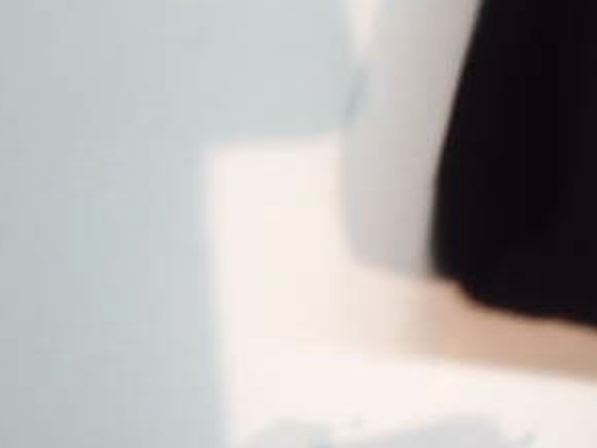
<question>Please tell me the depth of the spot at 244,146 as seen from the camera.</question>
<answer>0.108 m.</answer>
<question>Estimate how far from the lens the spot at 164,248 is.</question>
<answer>0.106 m.</answer>
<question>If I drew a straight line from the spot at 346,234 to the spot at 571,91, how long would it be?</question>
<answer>0.038 m.</answer>
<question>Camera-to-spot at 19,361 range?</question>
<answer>0.102 m.</answer>
